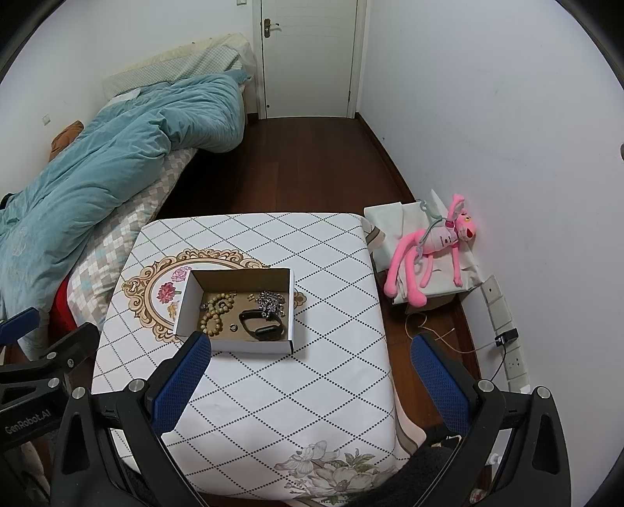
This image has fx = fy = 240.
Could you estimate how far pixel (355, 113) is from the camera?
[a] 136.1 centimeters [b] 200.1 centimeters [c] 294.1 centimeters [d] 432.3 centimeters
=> b
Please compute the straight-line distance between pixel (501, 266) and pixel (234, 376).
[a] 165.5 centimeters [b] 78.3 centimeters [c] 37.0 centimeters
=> b
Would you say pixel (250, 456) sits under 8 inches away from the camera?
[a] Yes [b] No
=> b
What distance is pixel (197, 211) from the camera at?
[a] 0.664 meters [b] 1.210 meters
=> b
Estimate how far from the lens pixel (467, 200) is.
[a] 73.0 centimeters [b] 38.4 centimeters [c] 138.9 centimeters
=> a
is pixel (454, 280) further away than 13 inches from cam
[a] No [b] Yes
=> b
